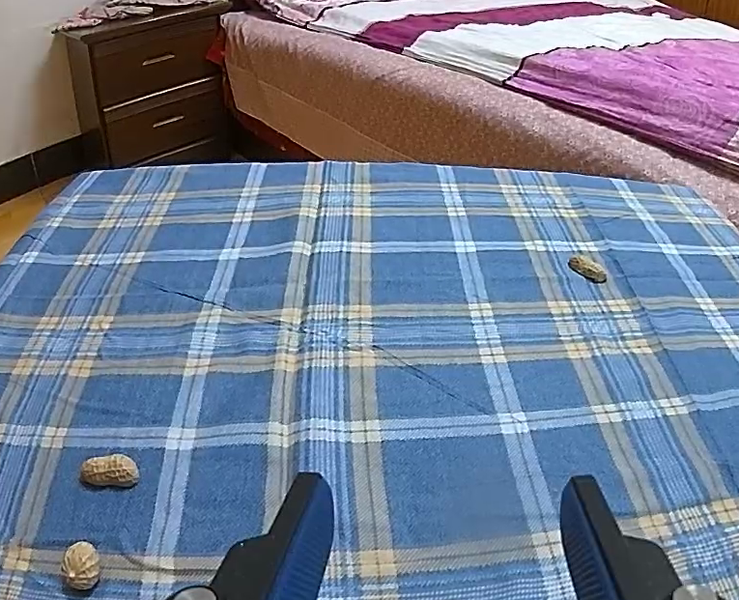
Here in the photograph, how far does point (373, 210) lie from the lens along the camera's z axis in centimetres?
42.3

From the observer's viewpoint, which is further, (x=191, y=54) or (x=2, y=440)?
(x=191, y=54)

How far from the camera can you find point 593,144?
85.6 centimetres

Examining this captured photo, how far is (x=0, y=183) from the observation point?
167.8cm

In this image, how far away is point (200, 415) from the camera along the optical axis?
268 mm

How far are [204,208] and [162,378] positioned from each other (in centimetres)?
17.7

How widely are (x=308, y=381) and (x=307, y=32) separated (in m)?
1.355

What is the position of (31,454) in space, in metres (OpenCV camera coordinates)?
(-0.165, 0.070, 0.245)

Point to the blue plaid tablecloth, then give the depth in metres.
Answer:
(365,335), 0.313 metres

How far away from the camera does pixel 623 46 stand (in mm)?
1253

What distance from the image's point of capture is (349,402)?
275 mm

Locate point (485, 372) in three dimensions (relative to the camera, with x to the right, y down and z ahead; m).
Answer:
(0.057, 0.036, 0.291)

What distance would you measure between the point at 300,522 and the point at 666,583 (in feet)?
0.207

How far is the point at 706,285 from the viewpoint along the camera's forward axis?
0.357m

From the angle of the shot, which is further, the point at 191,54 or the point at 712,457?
the point at 191,54

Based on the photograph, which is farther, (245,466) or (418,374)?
(418,374)

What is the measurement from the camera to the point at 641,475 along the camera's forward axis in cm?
23.5

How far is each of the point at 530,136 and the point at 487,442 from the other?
2.541ft
